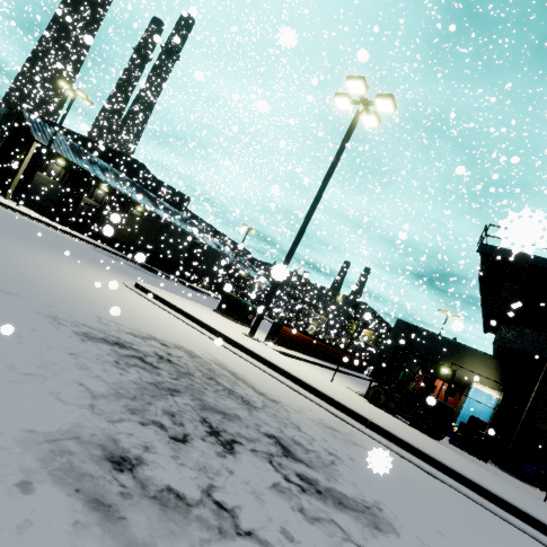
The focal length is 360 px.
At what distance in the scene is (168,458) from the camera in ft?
9.39

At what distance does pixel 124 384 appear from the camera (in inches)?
157

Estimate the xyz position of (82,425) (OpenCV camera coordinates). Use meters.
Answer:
(-1.49, 1.20, 2.76)

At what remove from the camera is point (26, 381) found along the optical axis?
3.05 meters

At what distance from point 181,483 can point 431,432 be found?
34.3 feet

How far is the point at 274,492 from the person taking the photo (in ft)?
10.3

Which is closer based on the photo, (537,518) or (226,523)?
(226,523)

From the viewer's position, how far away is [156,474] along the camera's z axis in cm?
257

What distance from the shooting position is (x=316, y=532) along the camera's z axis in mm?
2794

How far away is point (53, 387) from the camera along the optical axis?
10.4 ft

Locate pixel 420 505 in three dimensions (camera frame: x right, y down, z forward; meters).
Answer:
(1.94, 3.09, 4.57)

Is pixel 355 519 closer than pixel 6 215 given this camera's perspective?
Yes

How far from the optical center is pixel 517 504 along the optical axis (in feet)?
19.9

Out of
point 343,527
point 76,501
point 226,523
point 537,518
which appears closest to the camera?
point 76,501

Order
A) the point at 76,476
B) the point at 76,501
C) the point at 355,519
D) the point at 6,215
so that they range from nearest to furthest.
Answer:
the point at 76,501
the point at 76,476
the point at 355,519
the point at 6,215

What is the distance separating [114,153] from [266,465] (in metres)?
44.3

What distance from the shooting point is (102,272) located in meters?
13.9

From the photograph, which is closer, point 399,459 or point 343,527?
point 343,527

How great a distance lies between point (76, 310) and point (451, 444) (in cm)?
1170

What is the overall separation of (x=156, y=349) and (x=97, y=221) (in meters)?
35.4

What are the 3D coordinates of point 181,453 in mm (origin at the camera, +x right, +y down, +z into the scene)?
(-801, 1571, 3030)

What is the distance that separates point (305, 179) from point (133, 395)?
5.31 metres

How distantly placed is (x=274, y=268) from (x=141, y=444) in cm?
181
